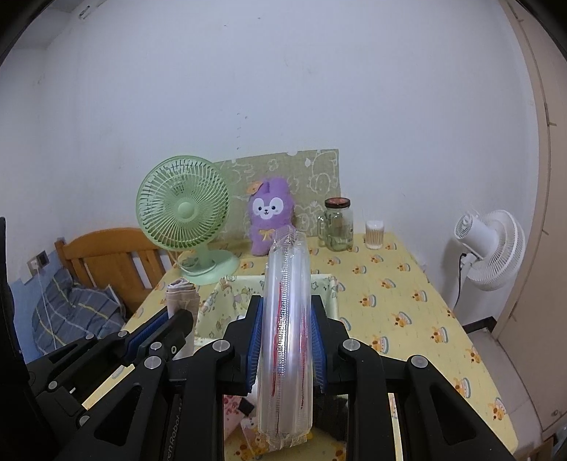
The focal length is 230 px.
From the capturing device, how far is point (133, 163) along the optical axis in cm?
66.8

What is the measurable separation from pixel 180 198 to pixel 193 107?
38.1cm

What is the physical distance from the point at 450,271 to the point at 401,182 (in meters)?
0.470

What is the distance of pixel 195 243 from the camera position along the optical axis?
0.491 meters

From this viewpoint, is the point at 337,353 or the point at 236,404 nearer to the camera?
the point at 337,353

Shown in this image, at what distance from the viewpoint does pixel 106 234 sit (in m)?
0.752

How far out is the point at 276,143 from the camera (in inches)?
25.11

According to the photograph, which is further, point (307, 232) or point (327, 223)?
point (307, 232)

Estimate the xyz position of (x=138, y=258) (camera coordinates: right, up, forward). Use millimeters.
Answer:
(-609, -107, 799)

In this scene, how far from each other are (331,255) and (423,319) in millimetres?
315

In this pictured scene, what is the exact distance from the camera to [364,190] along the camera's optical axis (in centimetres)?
67.3

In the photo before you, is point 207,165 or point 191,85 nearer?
point 207,165

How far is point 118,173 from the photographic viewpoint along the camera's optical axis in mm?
682

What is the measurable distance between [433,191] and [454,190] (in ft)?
0.334

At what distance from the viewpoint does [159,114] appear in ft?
1.985

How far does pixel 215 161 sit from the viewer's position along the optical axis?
66.5 centimetres

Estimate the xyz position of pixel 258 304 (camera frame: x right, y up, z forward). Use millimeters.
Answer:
(-12, -36, 106)

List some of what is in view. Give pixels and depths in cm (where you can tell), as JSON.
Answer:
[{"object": "basket", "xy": [228, 288], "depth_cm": 37.9}, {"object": "white floor fan", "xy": [491, 247]}]
